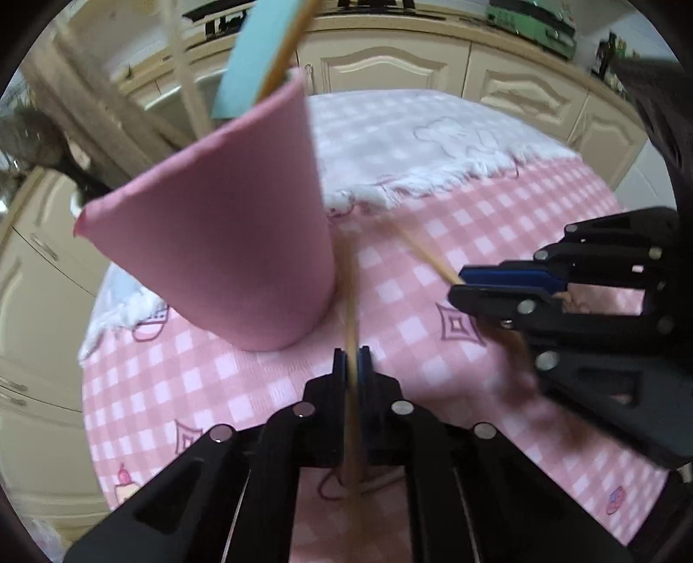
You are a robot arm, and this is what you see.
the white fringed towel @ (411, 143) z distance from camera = 0.198 m
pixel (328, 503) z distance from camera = 0.095 m
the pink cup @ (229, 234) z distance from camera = 0.057 m
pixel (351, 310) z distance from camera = 0.138 m
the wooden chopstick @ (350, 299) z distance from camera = 0.141 m
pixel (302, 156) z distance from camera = 0.062 m
